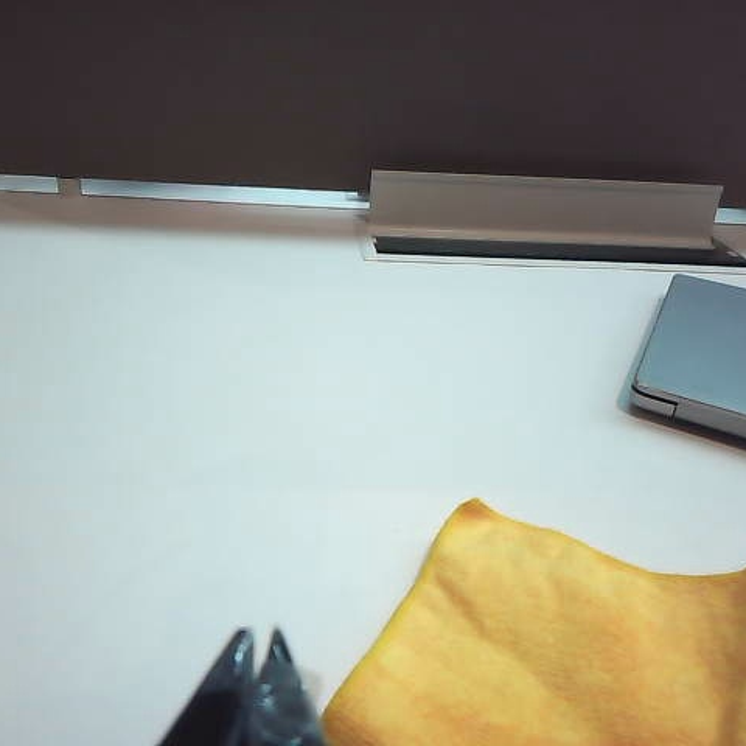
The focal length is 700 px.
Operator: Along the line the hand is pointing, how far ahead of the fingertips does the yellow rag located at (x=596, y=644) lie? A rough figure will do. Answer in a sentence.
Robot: Looking down the gripper's axis, the fingertips are behind the yellow rag located at (x=596, y=644) by 0.12 m.
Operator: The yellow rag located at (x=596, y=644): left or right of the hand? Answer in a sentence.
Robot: To reach the yellow rag located at (x=596, y=644), the hand has to go right.
